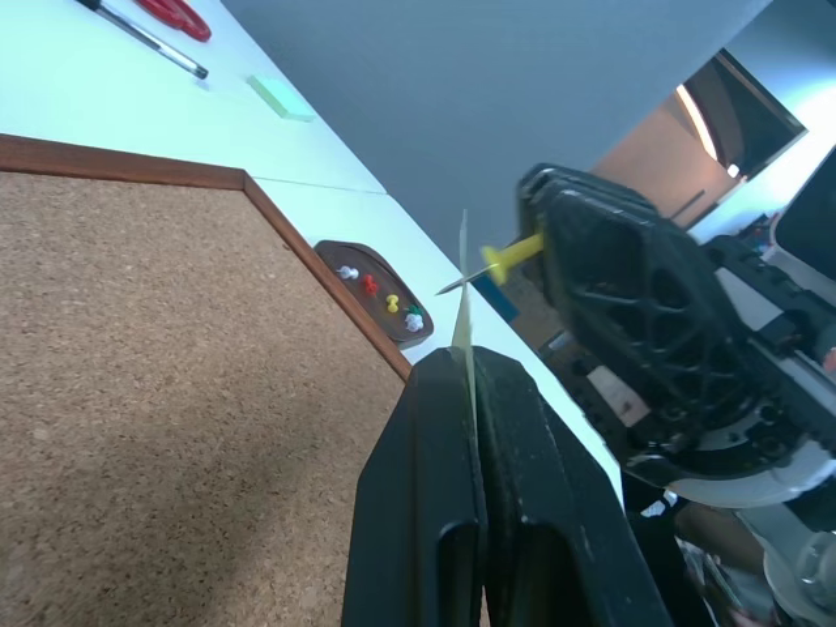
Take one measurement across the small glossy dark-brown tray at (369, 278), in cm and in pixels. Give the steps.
Physical span: about 9.0 cm
Edges: (339, 242), (421, 340)
Span in the image = sqrt((421 - 339)^2 + (340 - 242)^2) = 128 px
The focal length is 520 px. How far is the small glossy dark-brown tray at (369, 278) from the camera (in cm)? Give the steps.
Depth = focal length * physical span / span in the image = 520 * 9.0 / 128 = 36.6 cm
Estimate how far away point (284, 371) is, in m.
0.217
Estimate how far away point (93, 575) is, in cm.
11.6
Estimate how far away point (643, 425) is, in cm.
12.8
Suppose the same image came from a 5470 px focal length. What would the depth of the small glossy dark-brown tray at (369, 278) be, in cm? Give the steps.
Depth = focal length * physical span / span in the image = 5470 * 9.0 / 128 = 384.6 cm
